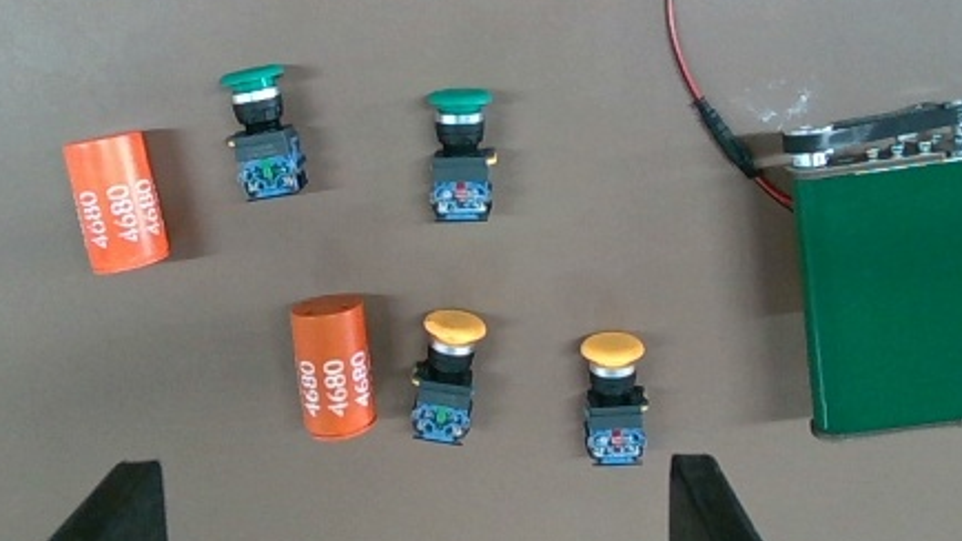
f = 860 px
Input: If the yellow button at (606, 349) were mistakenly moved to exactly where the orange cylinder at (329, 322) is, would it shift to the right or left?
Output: left
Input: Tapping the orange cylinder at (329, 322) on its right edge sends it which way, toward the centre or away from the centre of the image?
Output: away from the centre
